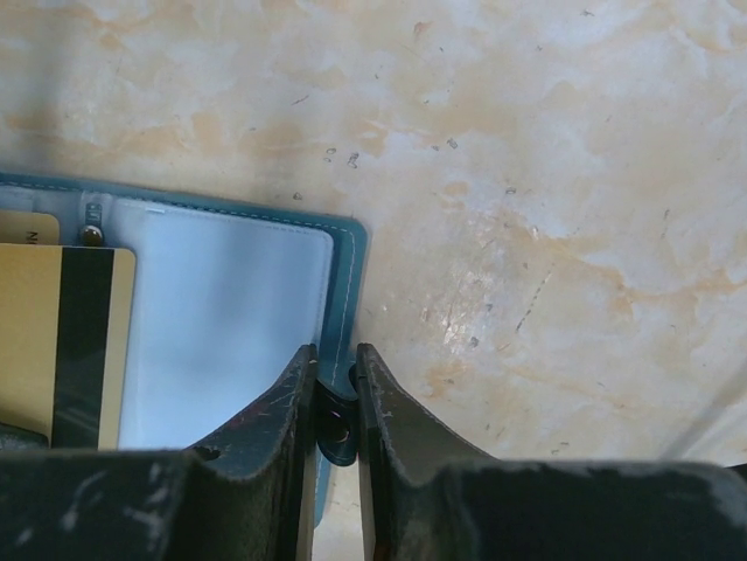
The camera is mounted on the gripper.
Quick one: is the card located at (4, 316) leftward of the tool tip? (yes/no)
Yes
